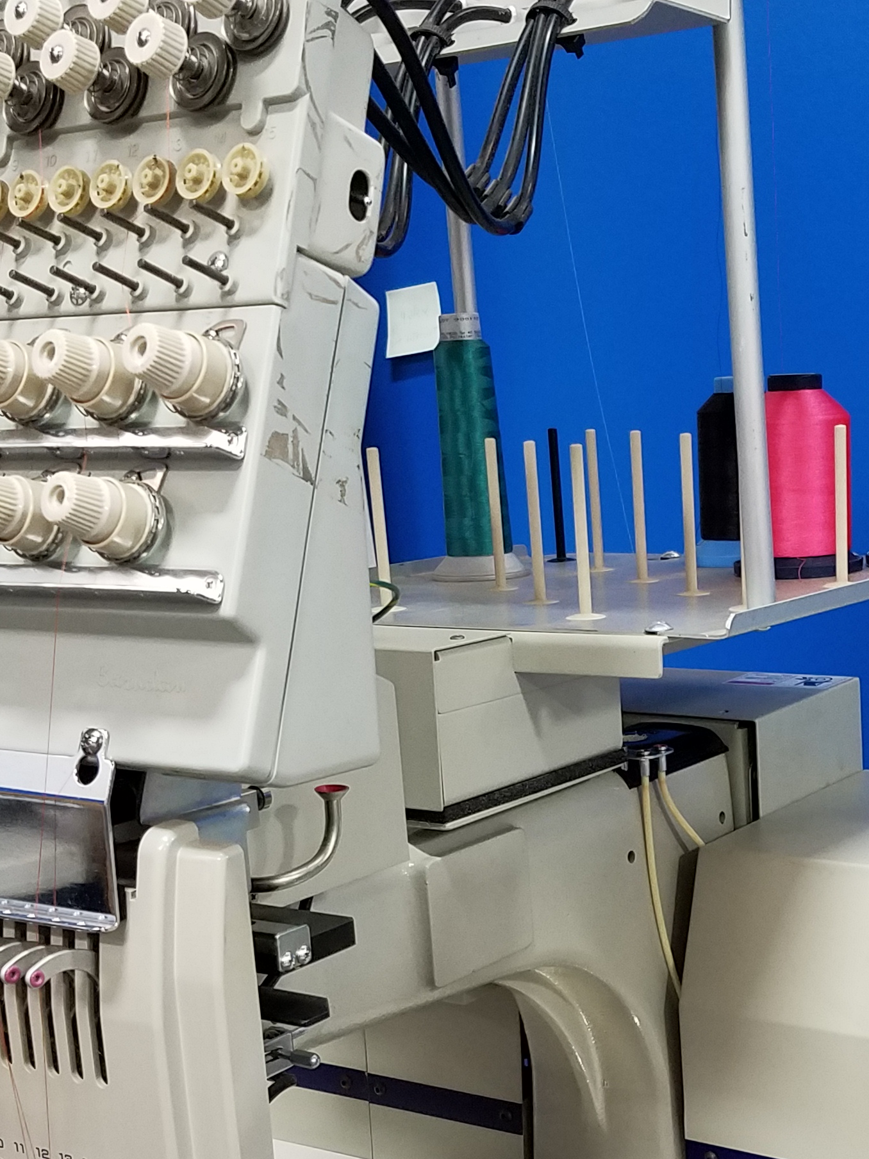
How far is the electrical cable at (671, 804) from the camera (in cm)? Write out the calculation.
Opposite edges: (653, 756), (696, 849)
Physical span ~ 5.3 cm
Span in pixels = sqrt((696 - 653)**2 + (849 - 756)**2) = 102 px
Focal length ~ 1940 px
Depth = focal length * physical span / span in pixels = 1940 * 5.3 / 102 = 100.8 cm
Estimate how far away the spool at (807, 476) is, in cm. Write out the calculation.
Opposite edges: (807, 373), (807, 578)
Physical span ~ 12.3 cm
Span in pixels = 578 - 373 = 205 px
Depth = focal length * physical span / span in pixels = 1940 * 12.3 / 205 = 116.4 cm
